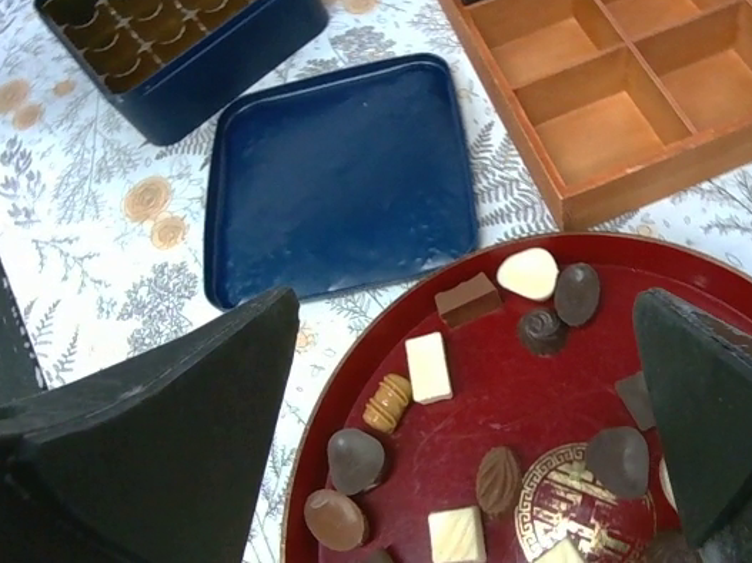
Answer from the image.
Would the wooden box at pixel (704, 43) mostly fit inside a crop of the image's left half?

no

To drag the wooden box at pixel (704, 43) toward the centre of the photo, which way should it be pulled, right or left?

left

